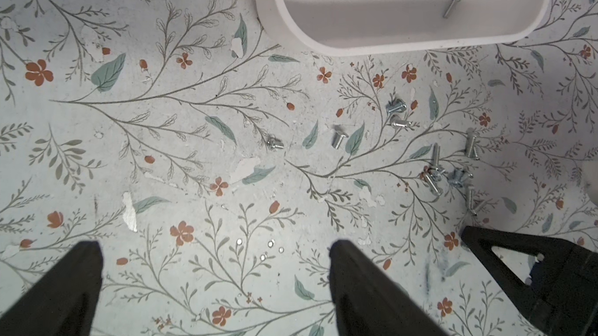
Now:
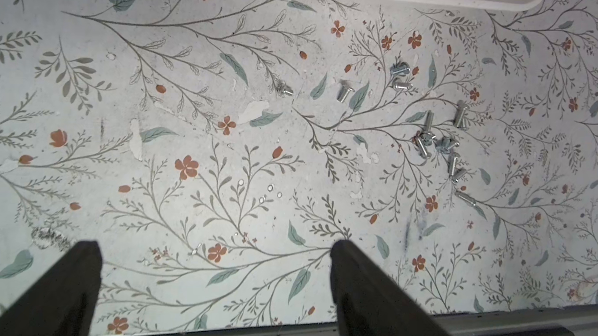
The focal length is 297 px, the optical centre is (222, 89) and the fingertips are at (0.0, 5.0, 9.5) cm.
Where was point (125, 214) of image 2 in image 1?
[125, 286]
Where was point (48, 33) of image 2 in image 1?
[38, 122]
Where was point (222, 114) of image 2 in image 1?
[213, 176]
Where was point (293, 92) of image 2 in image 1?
[283, 145]
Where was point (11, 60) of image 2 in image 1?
[6, 152]
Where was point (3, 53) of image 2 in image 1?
out of view
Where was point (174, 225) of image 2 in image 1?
[175, 292]
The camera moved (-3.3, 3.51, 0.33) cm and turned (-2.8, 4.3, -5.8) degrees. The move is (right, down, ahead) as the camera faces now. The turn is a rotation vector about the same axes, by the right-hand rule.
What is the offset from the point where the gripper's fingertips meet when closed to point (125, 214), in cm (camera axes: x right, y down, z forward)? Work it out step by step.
In image 1: (125, 286)
Lens distortion: small, but non-square pixels can throw off triangulation
Depth ≈ 23.4 cm
Right of the camera ≈ -7.6 cm
Down from the camera ≈ 9.3 cm
Offset = (right, down, depth) - fingertips = (-7.6, 9.3, 23.4) - (0.0, 5.0, 9.5) = (-7.6, 4.3, 13.9) cm
Between the fingers? no
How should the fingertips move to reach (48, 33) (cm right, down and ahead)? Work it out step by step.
In image 1: (38, 122)
Lens distortion: small, but non-square pixels can throw off triangulation
Depth ≈ 20.9 cm
Right of the camera ≈ -12.2 cm
Down from the camera ≈ -3.7 cm
Offset = (right, down, depth) - fingertips = (-12.2, -3.7, 20.9) - (0.0, 5.0, 9.5) = (-12.2, -8.7, 11.4) cm
Between the fingers? no
